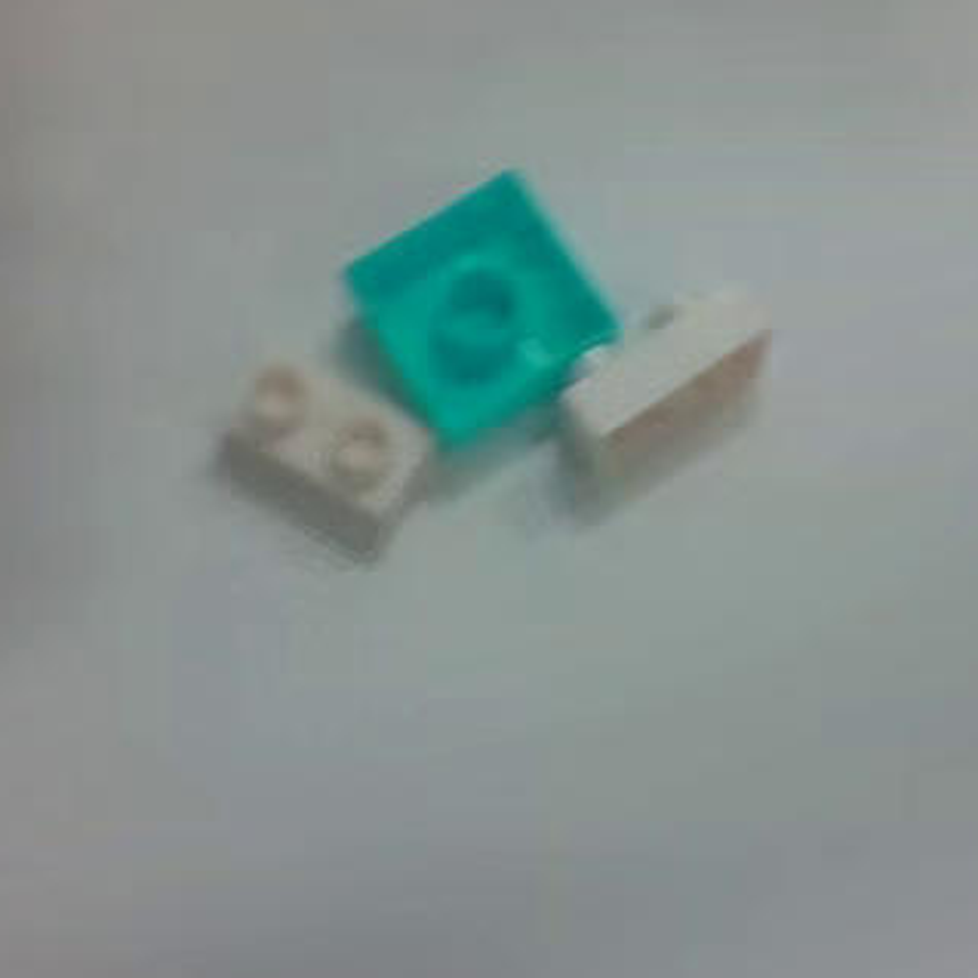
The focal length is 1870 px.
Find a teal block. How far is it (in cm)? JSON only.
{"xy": [478, 306], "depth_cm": 29.0}
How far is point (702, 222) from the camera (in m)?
0.298
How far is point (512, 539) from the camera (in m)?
0.286
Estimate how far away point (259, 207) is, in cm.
30.4
